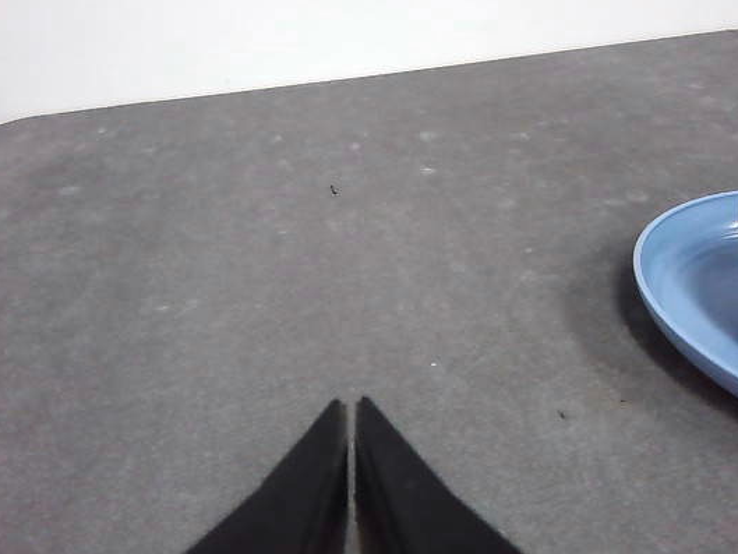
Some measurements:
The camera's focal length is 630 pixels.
How far off is the spot at (491,455) from whoever took this picture? A rough figure will do. Say it as you would aloud. ten inches
Tell me by how much the spot at (14,81) is farther from the camera than the spot at (276,363). A rough figure will do. Say it as you would aloud. thirteen inches
In this picture, how far from the camera is the spot at (62,197)? A rough figure will do. Say it as you would aloud. nineteen inches
Work out how far the spot at (182,283) is from the camera's viewpoint. A rough figure will do. Say it as you would aloud. fifteen inches
How far does the spot at (276,363) sit from the spot at (62,197)? A rough figure will do. Say it as you would aloud. eleven inches
What distance is the spot at (250,383) from the camera at? A rough figure will do. Say it as you would aloud. twelve inches
Depth reading at the spot at (575,377)? A rough figure will do. Say it as you would aloud. twelve inches
